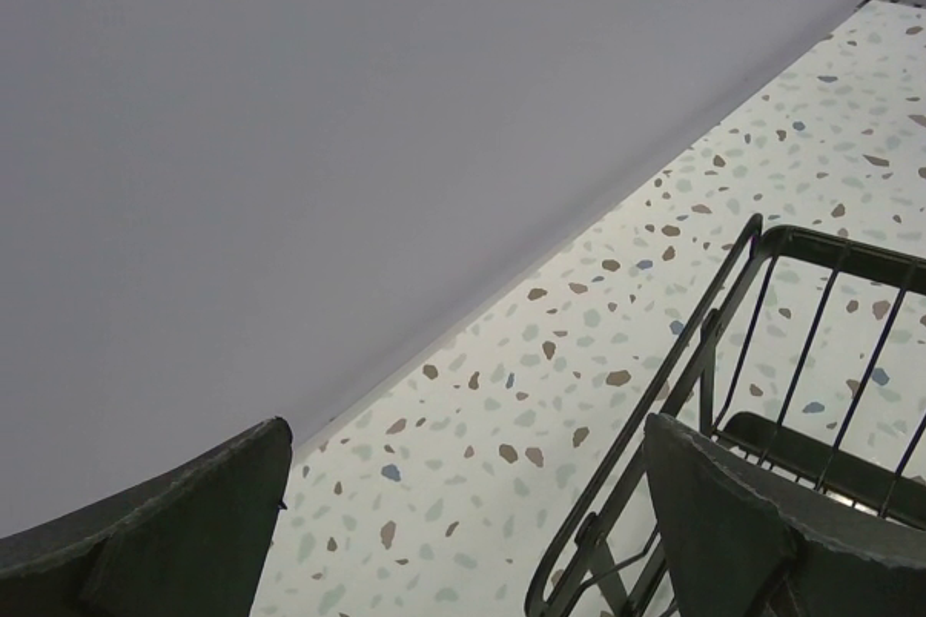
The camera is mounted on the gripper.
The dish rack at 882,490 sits 32.5 centimeters from the gripper's fingertips.
